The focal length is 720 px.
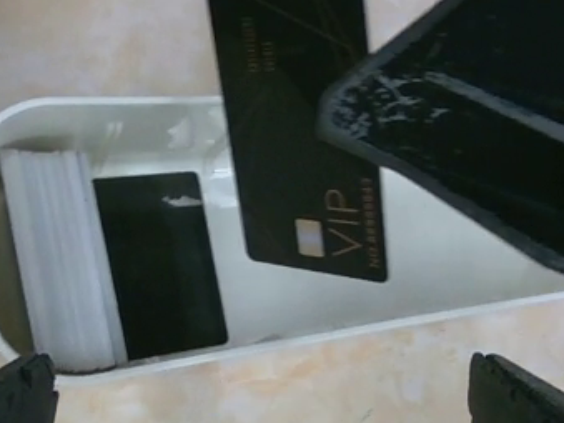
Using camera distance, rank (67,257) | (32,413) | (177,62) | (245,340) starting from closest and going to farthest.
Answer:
(32,413)
(67,257)
(245,340)
(177,62)

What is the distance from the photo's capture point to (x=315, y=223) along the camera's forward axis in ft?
0.682

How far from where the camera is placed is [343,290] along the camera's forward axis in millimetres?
370

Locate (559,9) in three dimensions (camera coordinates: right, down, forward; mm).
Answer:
(51, -37, 137)

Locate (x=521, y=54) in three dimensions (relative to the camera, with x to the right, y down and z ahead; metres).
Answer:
(0.047, -0.030, 0.145)

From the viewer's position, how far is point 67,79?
0.347 meters

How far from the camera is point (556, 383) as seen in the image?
407 millimetres

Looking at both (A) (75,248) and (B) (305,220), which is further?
(A) (75,248)

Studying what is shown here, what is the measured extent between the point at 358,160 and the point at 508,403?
84 millimetres

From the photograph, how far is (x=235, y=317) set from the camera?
0.344 metres

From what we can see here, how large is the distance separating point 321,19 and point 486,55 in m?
0.050

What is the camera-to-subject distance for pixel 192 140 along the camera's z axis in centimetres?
34.3

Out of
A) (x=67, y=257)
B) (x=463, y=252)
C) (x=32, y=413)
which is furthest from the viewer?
(x=463, y=252)

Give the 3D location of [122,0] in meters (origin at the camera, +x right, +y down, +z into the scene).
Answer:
(-0.081, -0.105, 0.368)

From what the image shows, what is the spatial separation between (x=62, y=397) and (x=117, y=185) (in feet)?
0.327

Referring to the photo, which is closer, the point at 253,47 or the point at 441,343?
the point at 253,47

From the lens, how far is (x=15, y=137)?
0.873 ft

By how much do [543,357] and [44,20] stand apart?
32.1 centimetres

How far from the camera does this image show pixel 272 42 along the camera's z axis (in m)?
0.198

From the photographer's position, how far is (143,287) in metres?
0.328

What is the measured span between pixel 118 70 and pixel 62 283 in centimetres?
13.4

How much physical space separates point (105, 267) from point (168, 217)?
0.074 meters
